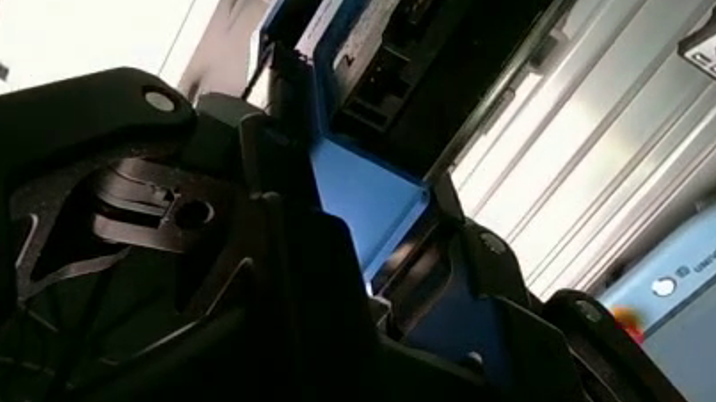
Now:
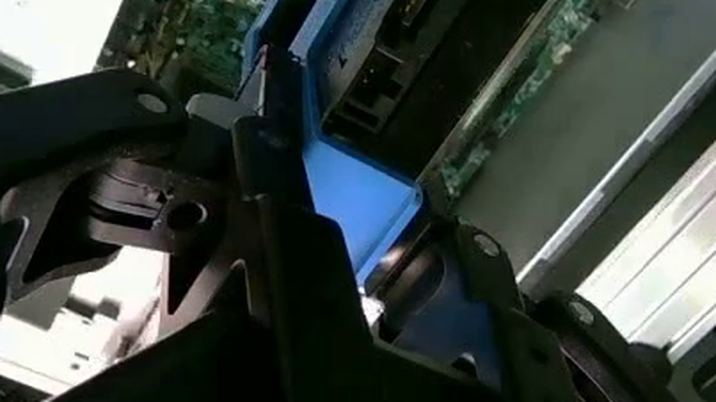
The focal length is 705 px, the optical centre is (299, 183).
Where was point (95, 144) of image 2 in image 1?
on the gripper
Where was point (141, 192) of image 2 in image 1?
moved
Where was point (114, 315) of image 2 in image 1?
hidden
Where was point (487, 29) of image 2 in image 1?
moved
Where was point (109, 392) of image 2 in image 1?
on the gripper
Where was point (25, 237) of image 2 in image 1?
on the gripper
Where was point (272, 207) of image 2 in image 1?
on the gripper
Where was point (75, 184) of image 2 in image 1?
on the gripper
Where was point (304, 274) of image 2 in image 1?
on the gripper
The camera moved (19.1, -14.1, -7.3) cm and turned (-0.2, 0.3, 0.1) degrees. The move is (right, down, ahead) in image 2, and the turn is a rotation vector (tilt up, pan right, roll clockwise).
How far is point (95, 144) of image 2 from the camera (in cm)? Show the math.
Match in image 1: it moves with the camera, so can't triangulate
Depth ≈ 9.3 cm
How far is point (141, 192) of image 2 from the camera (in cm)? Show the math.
Match in image 1: it moved, so can't triangulate
Depth ≈ 10.4 cm
